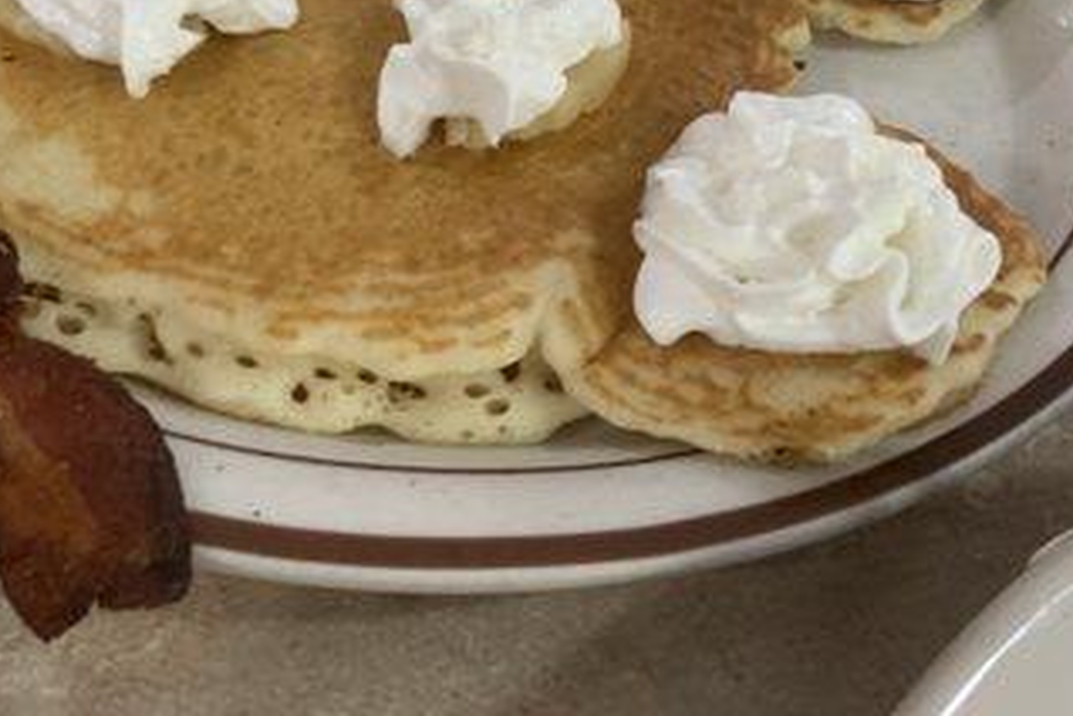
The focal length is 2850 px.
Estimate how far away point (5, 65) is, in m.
0.530
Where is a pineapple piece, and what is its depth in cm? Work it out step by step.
Location: (568, 106)
Edges: (457, 146), (629, 59)
Span in pixels = √((629 - 457)² + (146 - 59)²) = 193 px
Actual span ≈ 3.6 cm
Distance = focal length × actual span / span in pixels = 2850 × 3.6 / 193 = 53.2 cm
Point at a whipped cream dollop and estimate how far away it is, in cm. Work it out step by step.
Location: (804, 234)
Edges: (642, 211), (1000, 261)
Span in pixels = √((1000 - 642)² + (261 - 211)²) = 361 px
Actual span ≈ 6.3 cm
Distance = focal length × actual span / span in pixels = 2850 × 6.3 / 361 = 49.7 cm
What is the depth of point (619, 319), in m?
0.504
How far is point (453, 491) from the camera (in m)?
0.475
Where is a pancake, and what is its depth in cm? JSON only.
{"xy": [359, 231], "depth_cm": 51.0}
